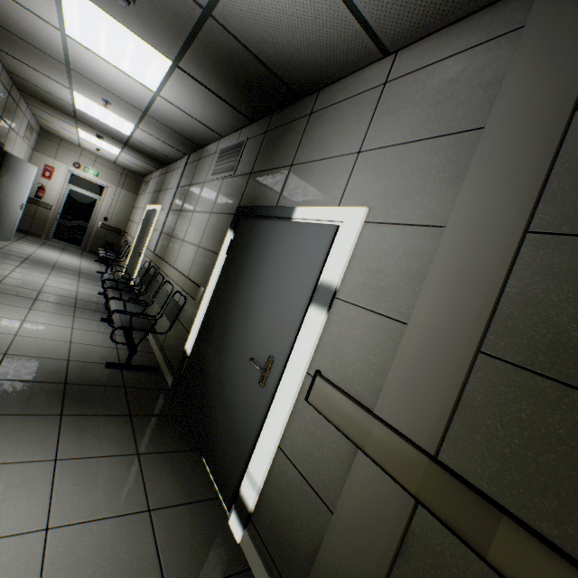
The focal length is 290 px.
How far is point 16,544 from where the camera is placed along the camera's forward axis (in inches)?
53.8

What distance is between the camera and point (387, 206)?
64.6 inches

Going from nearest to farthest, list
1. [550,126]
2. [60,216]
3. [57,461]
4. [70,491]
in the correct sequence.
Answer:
[550,126]
[70,491]
[57,461]
[60,216]

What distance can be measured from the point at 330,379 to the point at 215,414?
4.13ft

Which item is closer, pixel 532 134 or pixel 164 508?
pixel 532 134

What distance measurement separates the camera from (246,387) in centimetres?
216

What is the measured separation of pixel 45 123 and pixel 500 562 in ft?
37.7

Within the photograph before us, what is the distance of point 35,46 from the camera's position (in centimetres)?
374

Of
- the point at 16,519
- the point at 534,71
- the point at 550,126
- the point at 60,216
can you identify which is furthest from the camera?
the point at 60,216

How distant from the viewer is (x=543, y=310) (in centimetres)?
100

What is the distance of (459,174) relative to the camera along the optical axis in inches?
53.8

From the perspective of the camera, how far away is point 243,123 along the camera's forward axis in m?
3.69

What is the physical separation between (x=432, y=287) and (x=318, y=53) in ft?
6.60

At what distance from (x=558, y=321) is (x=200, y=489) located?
2309 mm

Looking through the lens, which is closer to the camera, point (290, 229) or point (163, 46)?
point (290, 229)

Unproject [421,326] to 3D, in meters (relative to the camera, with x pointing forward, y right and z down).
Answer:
(1.28, 0.58, 0.17)

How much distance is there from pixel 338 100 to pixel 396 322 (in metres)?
1.91

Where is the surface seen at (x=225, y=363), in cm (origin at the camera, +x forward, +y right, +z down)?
(249, -55, 64)

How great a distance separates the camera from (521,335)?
1025 mm

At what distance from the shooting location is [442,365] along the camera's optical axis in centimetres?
117

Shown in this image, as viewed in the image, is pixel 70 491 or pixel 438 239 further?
pixel 70 491

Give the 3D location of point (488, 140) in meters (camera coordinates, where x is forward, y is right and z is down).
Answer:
(1.28, 0.88, -0.66)

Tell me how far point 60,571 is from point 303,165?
9.33 feet
